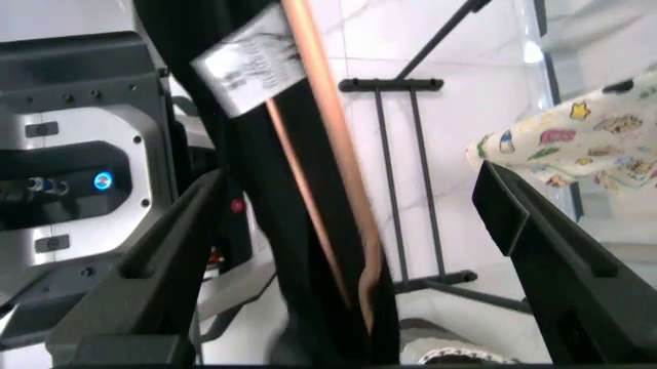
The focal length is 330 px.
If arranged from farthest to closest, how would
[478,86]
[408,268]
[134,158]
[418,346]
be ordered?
[478,86]
[408,268]
[418,346]
[134,158]

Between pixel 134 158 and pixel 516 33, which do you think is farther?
pixel 516 33

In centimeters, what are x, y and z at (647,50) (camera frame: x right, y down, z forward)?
(107.6, -45.0, 109.7)

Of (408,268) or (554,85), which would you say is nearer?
(408,268)

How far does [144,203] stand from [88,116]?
98 millimetres

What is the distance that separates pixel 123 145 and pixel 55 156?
2.48 inches

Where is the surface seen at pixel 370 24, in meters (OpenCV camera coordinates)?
(0.164, -0.607, 1.244)

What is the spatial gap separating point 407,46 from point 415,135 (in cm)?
35.5

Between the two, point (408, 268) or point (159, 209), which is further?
point (408, 268)

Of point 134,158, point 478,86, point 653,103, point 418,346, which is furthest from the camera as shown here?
point 478,86

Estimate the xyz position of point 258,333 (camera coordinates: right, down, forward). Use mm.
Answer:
(-208, 454, 1003)

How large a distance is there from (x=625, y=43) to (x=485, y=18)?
1.621 ft

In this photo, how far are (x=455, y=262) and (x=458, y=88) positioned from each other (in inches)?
26.56

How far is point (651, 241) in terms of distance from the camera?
1.072 metres

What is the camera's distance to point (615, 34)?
3.905 ft

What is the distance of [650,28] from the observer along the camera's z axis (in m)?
1.087

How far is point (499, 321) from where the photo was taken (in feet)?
3.928

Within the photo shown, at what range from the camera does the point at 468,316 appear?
1175 mm

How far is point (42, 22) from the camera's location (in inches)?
11.85

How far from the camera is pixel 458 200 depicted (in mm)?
1228

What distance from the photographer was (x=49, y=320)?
0.288 metres

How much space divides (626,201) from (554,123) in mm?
990

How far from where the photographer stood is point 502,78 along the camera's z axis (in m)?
1.359
